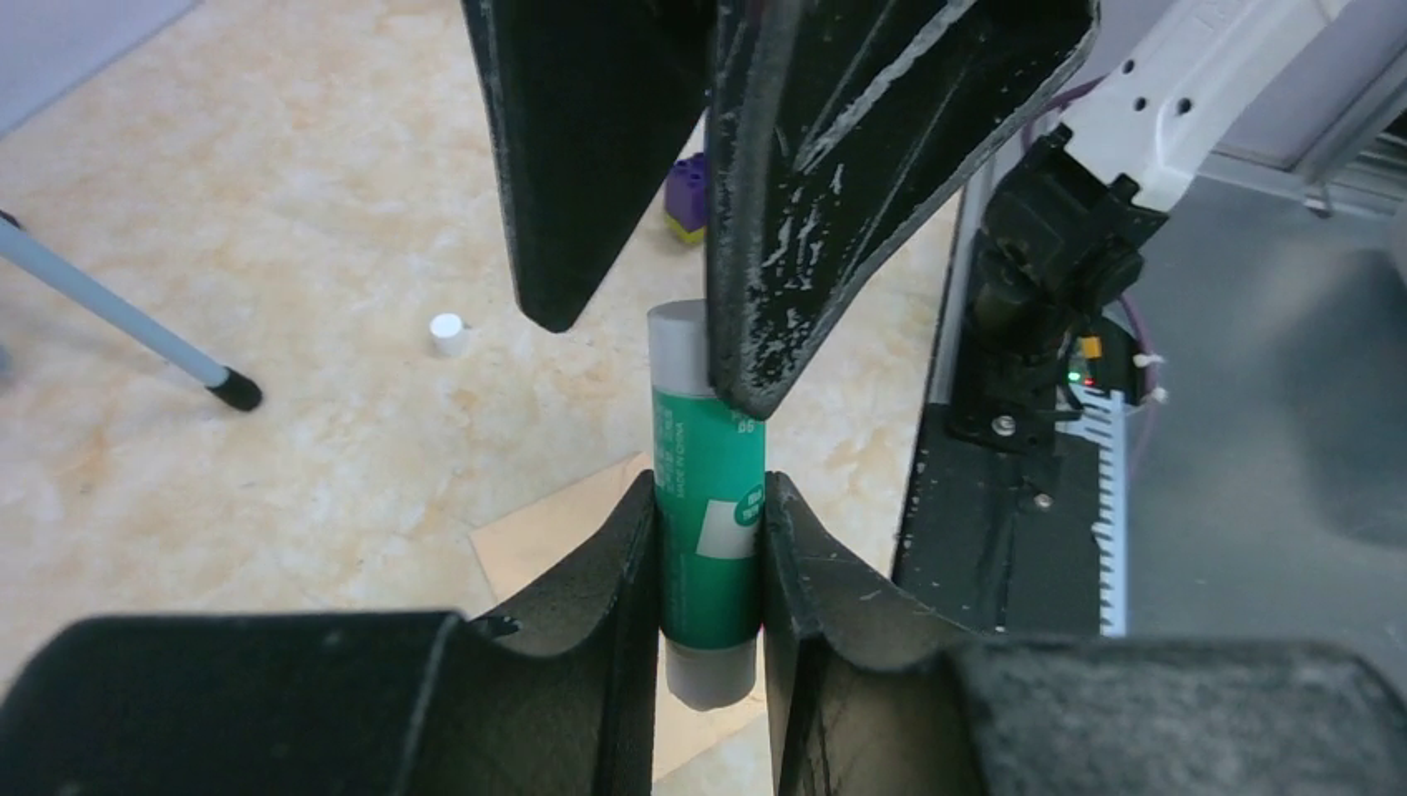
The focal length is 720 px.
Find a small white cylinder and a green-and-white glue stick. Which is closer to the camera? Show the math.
Small white cylinder: pixel (447, 327), depth: about 45.8 cm
Green-and-white glue stick: pixel (710, 440), depth: about 11.3 cm
Compare the depths: 11.3 < 45.8
Closer: green-and-white glue stick
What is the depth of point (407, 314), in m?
0.479
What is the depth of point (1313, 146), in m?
0.620
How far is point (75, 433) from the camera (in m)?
0.411
